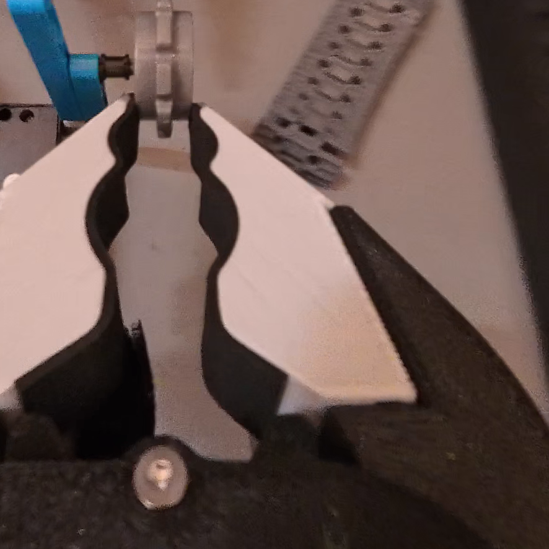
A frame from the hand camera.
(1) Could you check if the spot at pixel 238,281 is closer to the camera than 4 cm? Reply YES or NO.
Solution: NO.
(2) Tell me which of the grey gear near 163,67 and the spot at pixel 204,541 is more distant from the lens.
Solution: grey gear near 163,67
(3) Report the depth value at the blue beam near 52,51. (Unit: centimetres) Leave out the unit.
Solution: 11.2
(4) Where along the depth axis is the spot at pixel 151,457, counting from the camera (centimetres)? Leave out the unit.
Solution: 5.8
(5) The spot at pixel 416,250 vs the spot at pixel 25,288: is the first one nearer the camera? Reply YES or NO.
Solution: NO.
